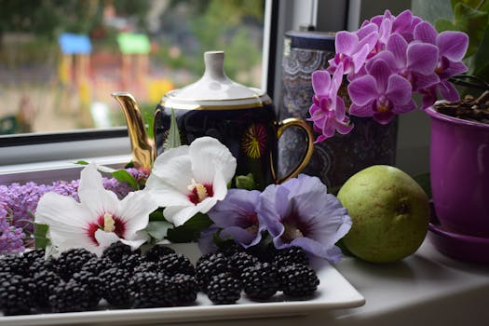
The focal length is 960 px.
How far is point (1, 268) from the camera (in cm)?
71.7
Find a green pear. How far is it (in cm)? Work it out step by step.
Pixel: (385, 213)
Edge pixels: (376, 165), (392, 261)
Apparent span = sqrt((392 - 376)^2 + (261 - 165)^2) = 97 px
True span ≈ 8.1 cm
Distance from the camera = focal length * true span / apparent span = 960 * 8.1 / 97 = 80.2 cm
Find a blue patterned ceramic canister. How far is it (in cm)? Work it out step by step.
Pixel: (299, 103)
Edge pixels: (286, 33), (353, 172)
Apparent span = sqrt((353 - 286)^2 + (172 - 33)^2) = 154 px
True span ≈ 15.3 cm
Distance from the camera = focal length * true span / apparent span = 960 * 15.3 / 154 = 95.4 cm
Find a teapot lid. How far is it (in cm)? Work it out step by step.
Pixel: (214, 89)
Edge pixels: (165, 94), (263, 90)
Apparent span = sqrt((263 - 165)^2 + (94 - 90)^2) = 98 px
True span ≈ 8.7 cm
Distance from the camera = focal length * true span / apparent span = 960 * 8.7 / 98 = 85.2 cm
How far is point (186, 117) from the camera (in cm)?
83.3
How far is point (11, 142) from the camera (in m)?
0.98
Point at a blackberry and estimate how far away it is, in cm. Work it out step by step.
Pixel: (152, 290)
Edge pixels: (129, 284), (175, 296)
Apparent span = sqrt((175 - 129)^2 + (296 - 284)^2) = 48 px
True span ≈ 3.4 cm
Distance from the camera = focal length * true span / apparent span = 960 * 3.4 / 48 = 68.0 cm
